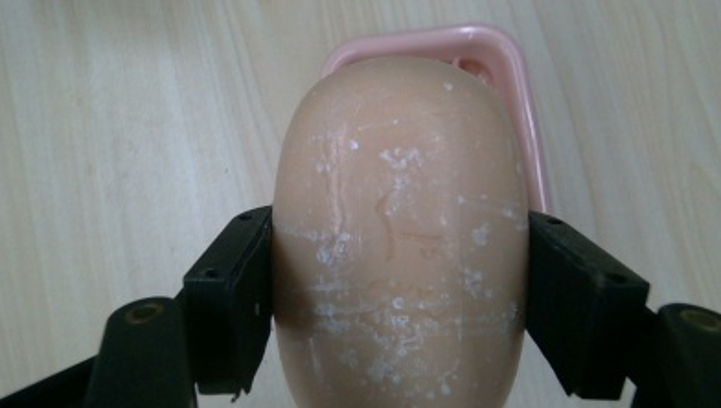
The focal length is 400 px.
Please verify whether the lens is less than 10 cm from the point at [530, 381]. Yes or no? No.
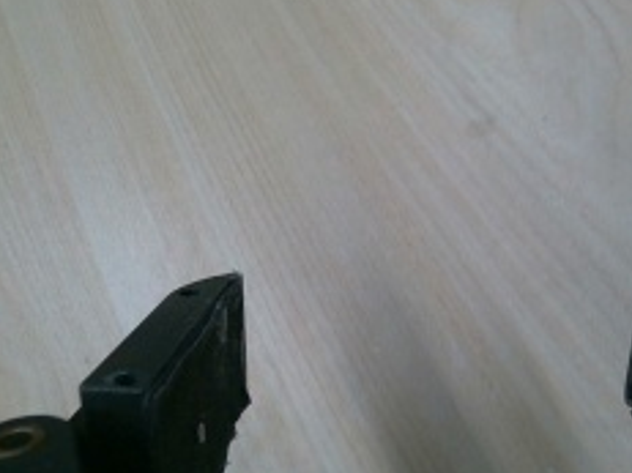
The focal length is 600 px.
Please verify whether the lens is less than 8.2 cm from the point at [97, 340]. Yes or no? No.
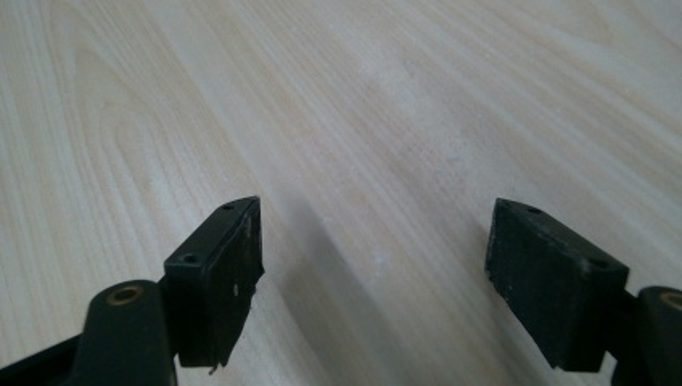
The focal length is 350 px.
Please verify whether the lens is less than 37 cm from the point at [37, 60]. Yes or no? Yes.
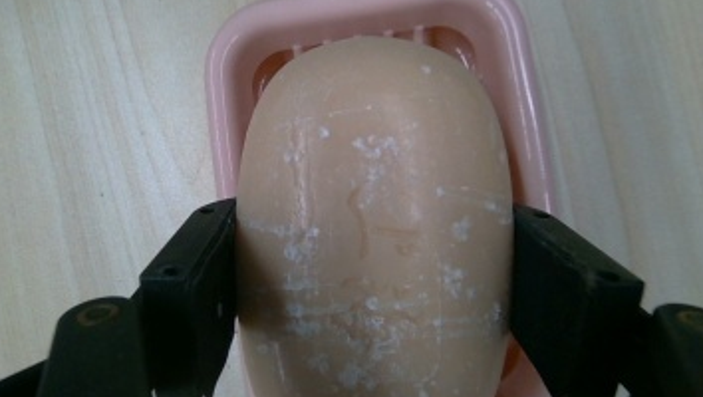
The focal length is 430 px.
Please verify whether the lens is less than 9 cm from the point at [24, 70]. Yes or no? No.
